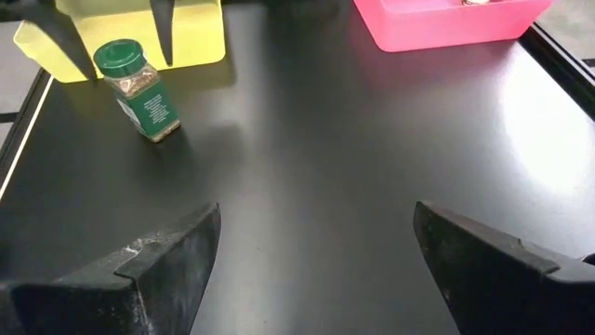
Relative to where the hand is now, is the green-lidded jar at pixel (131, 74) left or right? Left.
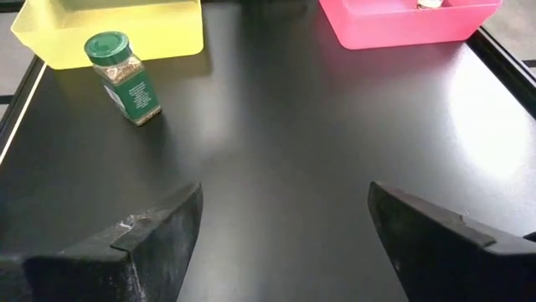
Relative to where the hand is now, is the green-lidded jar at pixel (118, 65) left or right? Left.
